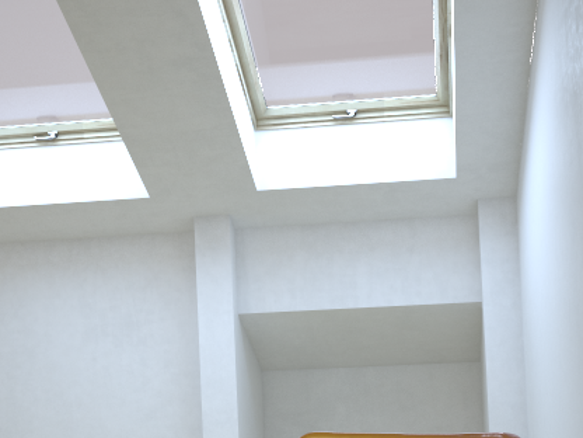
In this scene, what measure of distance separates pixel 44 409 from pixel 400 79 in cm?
276

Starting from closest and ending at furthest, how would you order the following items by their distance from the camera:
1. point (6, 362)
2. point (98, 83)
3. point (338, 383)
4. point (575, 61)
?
point (575, 61) < point (98, 83) < point (6, 362) < point (338, 383)

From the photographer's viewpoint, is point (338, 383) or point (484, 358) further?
point (338, 383)

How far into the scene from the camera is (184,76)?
5763mm

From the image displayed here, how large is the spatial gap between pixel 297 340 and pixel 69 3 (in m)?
2.80

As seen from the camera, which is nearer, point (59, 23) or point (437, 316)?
point (59, 23)

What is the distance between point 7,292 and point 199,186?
56.1 inches

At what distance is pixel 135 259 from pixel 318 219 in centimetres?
108

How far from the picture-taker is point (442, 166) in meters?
6.59

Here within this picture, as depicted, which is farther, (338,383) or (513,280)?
(338,383)

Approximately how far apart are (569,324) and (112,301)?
128 inches

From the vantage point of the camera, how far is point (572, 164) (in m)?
4.36

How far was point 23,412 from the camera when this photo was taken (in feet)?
23.3

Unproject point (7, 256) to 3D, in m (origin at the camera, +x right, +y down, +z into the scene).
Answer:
(-1.66, 0.22, 7.23)

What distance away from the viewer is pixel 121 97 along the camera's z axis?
5.91 meters

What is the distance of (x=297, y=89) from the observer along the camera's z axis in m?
6.54

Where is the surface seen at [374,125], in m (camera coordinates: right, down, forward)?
(0.44, -0.49, 6.66)

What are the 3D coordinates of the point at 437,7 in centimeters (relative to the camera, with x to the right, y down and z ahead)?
(68, -97, 591)

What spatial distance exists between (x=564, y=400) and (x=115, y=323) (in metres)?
3.05

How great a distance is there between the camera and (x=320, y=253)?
701cm

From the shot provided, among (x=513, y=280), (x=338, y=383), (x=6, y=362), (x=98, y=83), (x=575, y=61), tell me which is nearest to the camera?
(x=575, y=61)

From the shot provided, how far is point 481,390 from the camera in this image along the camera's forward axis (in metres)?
7.65

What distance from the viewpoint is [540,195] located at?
5.48 metres
